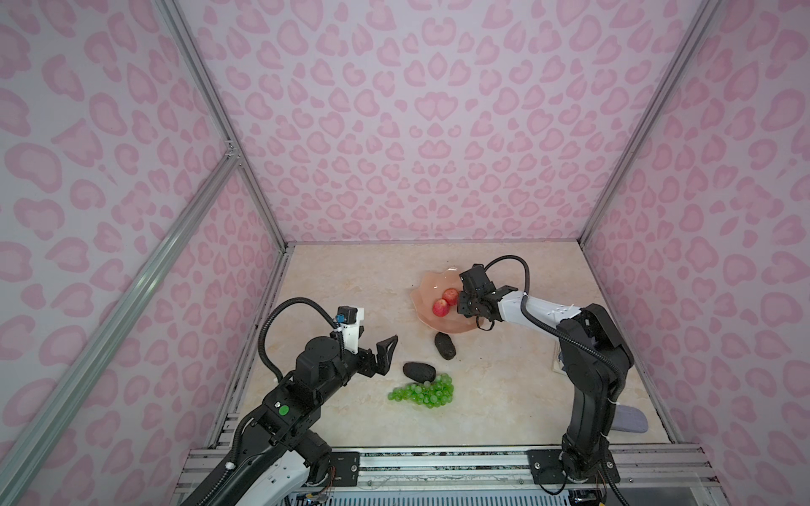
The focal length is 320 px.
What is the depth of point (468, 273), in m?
0.787
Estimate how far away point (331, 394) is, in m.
0.574
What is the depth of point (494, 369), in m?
0.910
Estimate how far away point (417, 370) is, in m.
0.861
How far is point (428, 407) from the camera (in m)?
0.822
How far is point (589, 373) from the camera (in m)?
0.507
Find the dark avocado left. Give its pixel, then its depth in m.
(420, 372), 0.856 m
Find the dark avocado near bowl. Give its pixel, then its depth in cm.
(443, 343), 91.4 cm
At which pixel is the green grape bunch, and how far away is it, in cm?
(438, 391), 81.2 cm
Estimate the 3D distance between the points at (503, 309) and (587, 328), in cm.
17.2
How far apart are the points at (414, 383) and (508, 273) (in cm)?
52.7
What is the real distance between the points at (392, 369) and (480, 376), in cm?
25.2
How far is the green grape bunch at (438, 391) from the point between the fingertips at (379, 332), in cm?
23.6
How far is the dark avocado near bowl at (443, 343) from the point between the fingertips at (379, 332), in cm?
25.9
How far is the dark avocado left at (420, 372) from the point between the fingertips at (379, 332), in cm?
21.2
